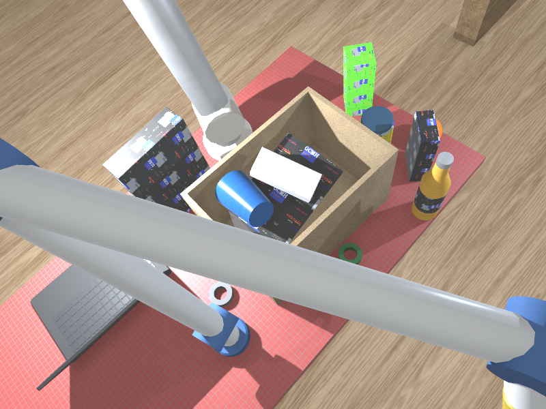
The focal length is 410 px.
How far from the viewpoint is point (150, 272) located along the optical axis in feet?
1.82

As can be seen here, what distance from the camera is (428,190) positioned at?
2.852ft

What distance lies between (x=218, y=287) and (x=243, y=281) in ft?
2.12

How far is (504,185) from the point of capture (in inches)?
70.32

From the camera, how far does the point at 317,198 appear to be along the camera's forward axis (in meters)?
0.91

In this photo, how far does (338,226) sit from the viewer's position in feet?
2.90

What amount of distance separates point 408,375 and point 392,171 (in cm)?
96.4

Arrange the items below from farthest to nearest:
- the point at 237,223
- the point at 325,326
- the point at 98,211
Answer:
1. the point at 237,223
2. the point at 325,326
3. the point at 98,211

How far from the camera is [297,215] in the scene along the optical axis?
2.950 ft

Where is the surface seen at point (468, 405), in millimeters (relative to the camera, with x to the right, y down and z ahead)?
(689, 709, 1447)

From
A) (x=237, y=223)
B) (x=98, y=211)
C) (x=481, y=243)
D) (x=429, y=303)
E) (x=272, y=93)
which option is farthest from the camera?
(x=481, y=243)

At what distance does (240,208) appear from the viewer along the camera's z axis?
842 mm

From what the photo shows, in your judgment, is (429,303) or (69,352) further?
(69,352)

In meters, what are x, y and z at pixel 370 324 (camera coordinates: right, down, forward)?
(0.087, 0.106, 0.365)

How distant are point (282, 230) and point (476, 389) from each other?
109.0 cm

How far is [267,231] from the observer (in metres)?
0.90

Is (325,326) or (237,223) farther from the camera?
(237,223)

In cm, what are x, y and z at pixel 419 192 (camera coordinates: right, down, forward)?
(32.5, -2.6, 91.1)

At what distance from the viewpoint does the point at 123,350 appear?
0.96 meters

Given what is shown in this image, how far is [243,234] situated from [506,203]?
172.6 centimetres

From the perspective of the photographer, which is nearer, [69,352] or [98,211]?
[98,211]

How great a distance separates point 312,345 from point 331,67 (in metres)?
1.71

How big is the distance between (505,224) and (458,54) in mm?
963
